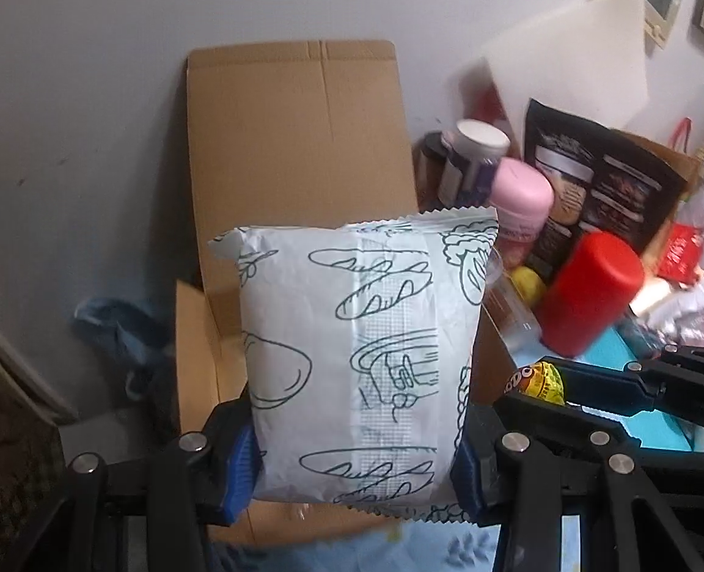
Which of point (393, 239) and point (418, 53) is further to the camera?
point (418, 53)

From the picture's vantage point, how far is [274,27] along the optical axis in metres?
0.313

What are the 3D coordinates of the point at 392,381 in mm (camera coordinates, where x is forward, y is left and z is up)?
(81, -9, -21)

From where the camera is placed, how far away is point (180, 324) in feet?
0.922

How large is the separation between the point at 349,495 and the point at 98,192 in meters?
0.462

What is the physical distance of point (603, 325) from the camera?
0.388 m

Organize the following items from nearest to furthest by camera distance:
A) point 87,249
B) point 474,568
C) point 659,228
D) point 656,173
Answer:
point 474,568, point 656,173, point 659,228, point 87,249

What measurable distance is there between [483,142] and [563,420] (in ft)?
0.982

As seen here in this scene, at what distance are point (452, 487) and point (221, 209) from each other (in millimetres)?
316

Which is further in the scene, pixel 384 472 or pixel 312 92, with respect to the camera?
pixel 312 92

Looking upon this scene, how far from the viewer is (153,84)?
31.4 cm

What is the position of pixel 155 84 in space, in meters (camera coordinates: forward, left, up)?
(0.314, 0.207, 0.210)

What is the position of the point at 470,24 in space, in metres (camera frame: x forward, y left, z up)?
(0.358, -0.144, 0.314)

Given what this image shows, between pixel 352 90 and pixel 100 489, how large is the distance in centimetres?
38.7

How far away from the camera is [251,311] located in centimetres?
8.7

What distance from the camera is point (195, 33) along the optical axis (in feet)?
0.952

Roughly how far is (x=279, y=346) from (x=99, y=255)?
1.618ft

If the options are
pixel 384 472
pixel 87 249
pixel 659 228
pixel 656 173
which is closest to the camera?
pixel 384 472

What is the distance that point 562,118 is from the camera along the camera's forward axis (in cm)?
38.9

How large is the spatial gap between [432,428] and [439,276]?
0.120 feet

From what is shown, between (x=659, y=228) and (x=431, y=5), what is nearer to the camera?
(x=431, y=5)

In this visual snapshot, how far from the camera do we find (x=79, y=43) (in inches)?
9.62

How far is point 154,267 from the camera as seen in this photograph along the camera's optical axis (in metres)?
0.488
